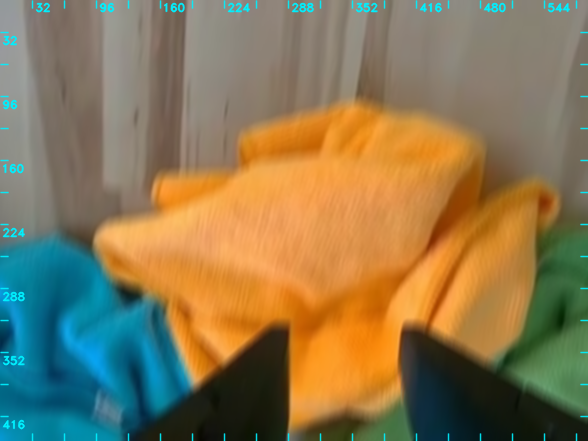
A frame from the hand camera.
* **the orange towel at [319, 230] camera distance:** 7.8 in
